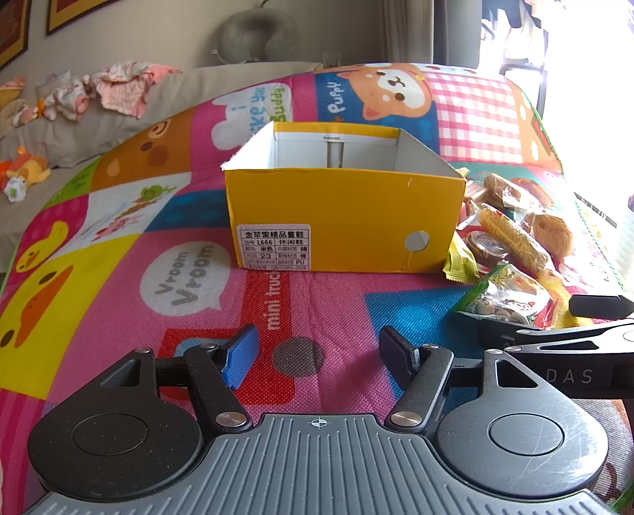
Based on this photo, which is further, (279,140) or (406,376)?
(279,140)

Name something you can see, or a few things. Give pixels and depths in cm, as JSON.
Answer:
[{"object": "open yellow shoe box", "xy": [345, 214], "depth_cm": 18.5}]

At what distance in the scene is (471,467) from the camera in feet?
0.14

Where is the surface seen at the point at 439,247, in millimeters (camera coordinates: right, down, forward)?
(84, -13, 200)

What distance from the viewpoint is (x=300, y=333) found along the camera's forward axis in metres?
0.17

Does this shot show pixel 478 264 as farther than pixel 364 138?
No

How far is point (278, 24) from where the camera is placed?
85.5 cm

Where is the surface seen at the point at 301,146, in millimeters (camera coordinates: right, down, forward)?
(-22, -140, 333)

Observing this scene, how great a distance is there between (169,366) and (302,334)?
3.63 inches

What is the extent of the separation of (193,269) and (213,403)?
0.537ft

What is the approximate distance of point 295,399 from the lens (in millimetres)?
133

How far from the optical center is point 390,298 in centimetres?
19.5

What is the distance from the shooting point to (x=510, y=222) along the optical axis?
238mm

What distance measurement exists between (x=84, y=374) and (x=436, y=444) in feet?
0.60

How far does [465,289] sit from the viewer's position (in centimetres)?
20.0

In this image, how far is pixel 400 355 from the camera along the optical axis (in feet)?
0.37

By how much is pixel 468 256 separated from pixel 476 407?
0.562 ft

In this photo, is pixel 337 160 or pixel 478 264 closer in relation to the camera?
pixel 478 264
